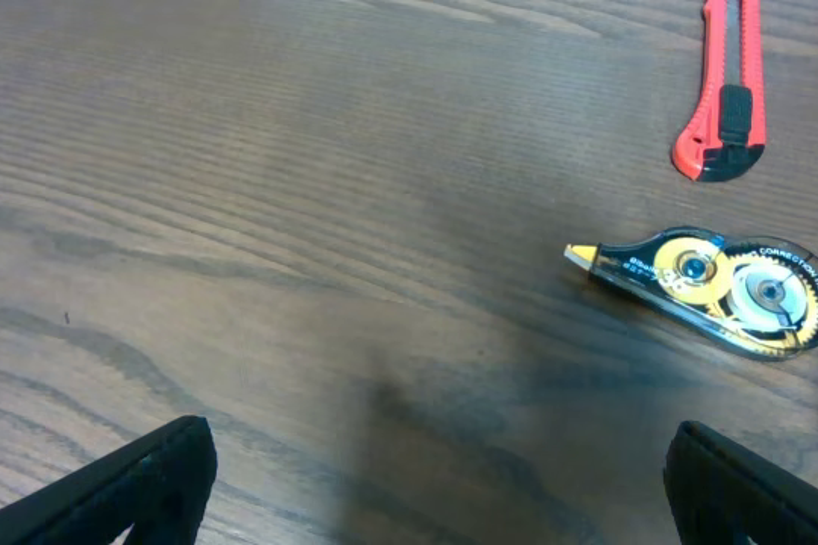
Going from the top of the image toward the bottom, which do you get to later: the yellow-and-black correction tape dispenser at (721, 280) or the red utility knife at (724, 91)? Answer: The yellow-and-black correction tape dispenser
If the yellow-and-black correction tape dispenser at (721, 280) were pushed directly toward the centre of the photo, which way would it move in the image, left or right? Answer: Left
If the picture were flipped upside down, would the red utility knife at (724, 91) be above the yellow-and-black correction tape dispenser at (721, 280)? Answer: No
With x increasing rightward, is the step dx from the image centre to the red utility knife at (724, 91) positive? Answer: Yes
